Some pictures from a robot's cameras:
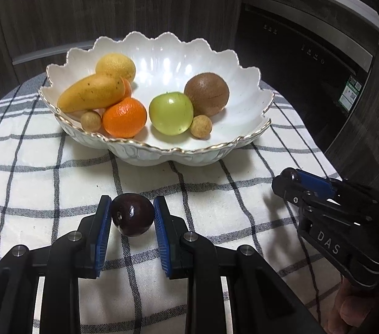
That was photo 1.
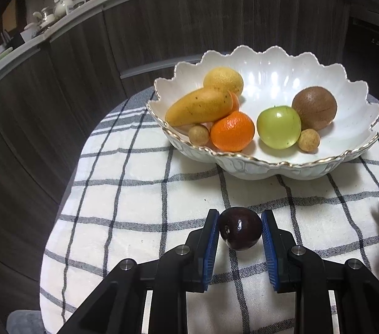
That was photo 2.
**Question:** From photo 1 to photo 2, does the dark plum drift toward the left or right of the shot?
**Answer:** Right.

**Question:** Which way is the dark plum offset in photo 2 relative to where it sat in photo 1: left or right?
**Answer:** Right.

